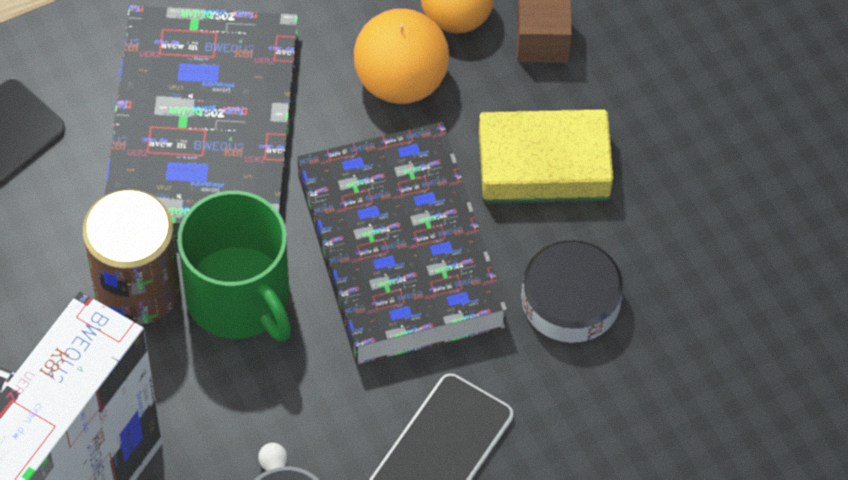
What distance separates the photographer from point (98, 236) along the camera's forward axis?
7.287 ft

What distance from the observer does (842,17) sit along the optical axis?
8.106 ft

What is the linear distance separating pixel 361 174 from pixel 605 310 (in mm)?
245

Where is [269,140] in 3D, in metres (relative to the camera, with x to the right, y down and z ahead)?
(-0.135, -0.087, 2.367)

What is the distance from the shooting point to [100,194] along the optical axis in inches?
93.21

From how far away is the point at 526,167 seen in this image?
92.34 inches

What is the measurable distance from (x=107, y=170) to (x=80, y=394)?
38.4 centimetres

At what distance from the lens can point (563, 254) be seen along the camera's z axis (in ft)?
7.565

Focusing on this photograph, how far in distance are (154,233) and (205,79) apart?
223mm

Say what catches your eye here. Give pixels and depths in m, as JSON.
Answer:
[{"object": "book", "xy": [203, 105], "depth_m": 2.383}, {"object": "sponge", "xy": [545, 156], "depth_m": 2.351}]

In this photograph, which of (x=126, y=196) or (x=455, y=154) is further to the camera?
(x=455, y=154)

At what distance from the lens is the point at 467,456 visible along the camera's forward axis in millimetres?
2242

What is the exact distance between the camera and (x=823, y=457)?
88.81 inches

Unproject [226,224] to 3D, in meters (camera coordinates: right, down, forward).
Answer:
(-0.168, -0.013, 2.303)

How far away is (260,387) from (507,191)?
0.278m

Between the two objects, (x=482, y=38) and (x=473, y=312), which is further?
(x=482, y=38)

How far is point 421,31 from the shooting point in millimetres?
2366

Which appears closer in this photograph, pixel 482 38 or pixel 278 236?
pixel 278 236
